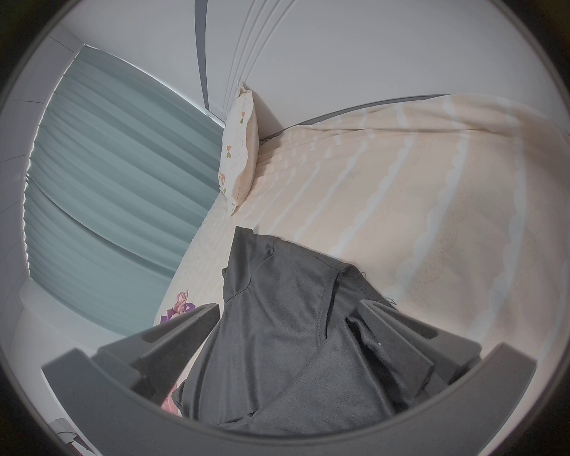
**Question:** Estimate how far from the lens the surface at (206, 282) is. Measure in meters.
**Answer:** It's 0.442 meters away.

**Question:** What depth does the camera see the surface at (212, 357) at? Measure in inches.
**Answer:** I'd estimate 9.6 inches.

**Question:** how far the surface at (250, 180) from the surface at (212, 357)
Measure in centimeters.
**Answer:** About 51.4 centimeters.

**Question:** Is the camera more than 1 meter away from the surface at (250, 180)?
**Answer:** No

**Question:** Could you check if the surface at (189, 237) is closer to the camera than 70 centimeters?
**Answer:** No

